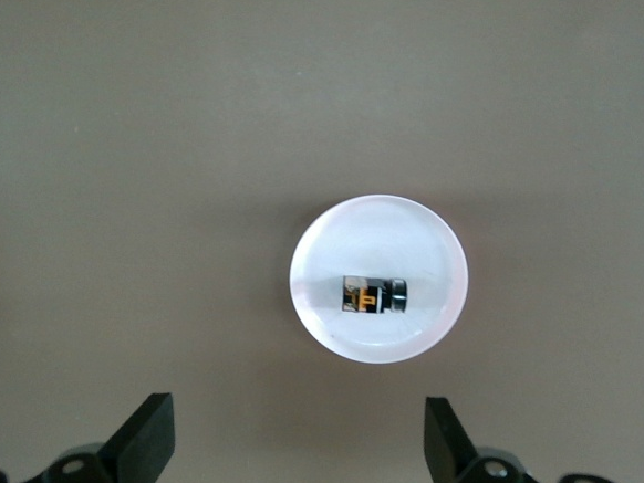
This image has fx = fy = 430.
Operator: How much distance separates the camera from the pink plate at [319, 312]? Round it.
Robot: Around 47 cm.
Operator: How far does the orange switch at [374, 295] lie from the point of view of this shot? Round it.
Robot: 43 cm, roughly.
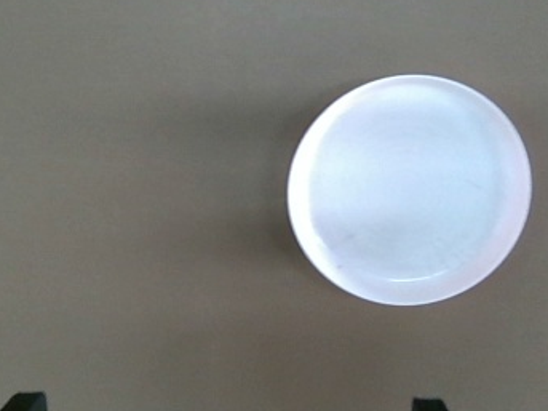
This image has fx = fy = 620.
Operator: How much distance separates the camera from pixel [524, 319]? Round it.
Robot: Around 52 cm.
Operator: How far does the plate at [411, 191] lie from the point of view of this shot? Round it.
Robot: 49 cm, roughly.
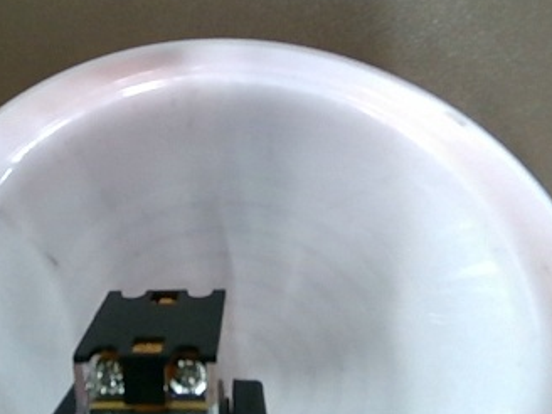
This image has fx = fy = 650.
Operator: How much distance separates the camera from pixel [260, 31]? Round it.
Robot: Around 16 cm.
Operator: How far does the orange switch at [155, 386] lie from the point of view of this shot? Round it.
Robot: 13 cm, roughly.
